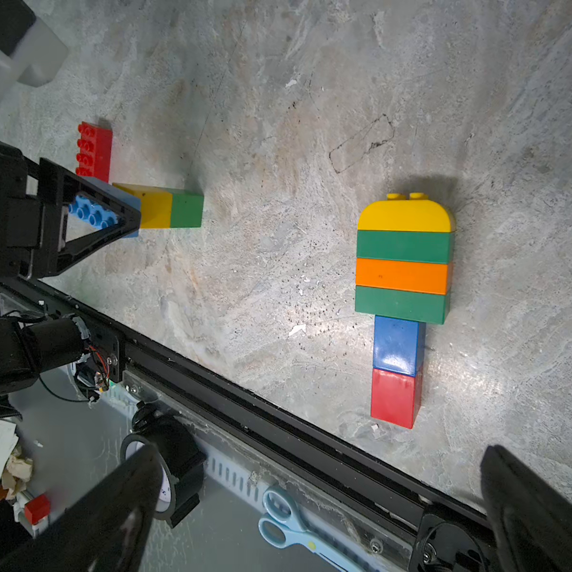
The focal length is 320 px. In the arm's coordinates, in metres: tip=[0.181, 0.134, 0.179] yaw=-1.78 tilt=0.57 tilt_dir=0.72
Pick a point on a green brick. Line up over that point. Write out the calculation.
Green brick: pixel (402, 304)
Going straight down, the gripper lands at: (415, 334)
Gap right in the image ≈ -0.010 m
Gap up in the image ≈ 0.019 m
Image right, in the arm's axes = (cos(yaw), sin(yaw)) = (cos(-1.78), sin(-1.78)) = (-0.208, -0.978)
Image up, in the arm's axes = (-sin(yaw), cos(yaw)) = (0.978, -0.208)
Move = gap right · image right + gap up · image up = -0.010 · (-0.208, -0.978) + 0.019 · (0.978, -0.208) = (0.021, 0.006) m
New position = tip + move = (0.181, 0.134) + (0.021, 0.006) = (0.202, 0.140) m
Length of the move = √(0.021² + 0.006²) = 0.022 m
Already lined up (within 0.02 m)? 0.022 ≥ 0.02, so no
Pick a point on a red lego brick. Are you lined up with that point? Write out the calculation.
Red lego brick: pixel (395, 390)
Going straight down, the gripper lands at: (415, 334)
Gap right in the image ≈ -0.013 m
Gap up in the image ≈ -0.042 m
Image right, in the arm's axes = (cos(yaw), sin(yaw)) = (cos(-1.78), sin(-1.78)) = (-0.208, -0.978)
Image up, in the arm's axes = (-sin(yaw), cos(yaw)) = (0.978, -0.208)
Move = gap right · image right + gap up · image up = -0.013 · (-0.208, -0.978) + (-0.042) · (0.978, -0.208) = (-0.038, 0.021) m
New position = tip + move = (0.181, 0.134) + (-0.038, 0.021) = (0.143, 0.155) m
Length of the move = √((-0.038)² + 0.021²) = 0.043 m
Lined up (within 0.02 m)? 0.043 ≥ 0.02, so no
